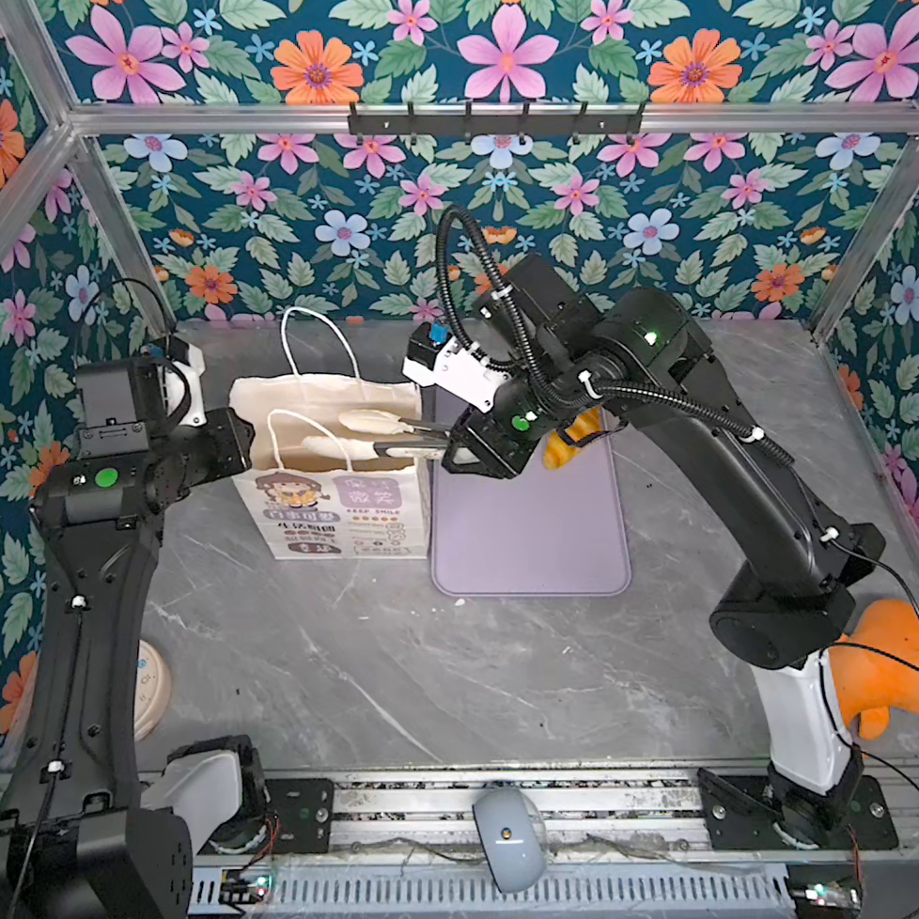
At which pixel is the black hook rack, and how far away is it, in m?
(361, 122), 0.932 m
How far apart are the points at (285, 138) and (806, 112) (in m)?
0.735
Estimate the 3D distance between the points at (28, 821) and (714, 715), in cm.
72.2
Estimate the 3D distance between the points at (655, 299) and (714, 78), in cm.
59.7
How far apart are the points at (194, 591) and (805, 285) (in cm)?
111.0
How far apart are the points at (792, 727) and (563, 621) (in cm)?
33.1
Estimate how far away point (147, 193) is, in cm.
106.3
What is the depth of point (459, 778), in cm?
78.8
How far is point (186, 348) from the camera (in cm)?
69.2
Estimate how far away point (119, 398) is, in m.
0.546
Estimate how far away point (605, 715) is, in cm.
83.1
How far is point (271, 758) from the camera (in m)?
0.811
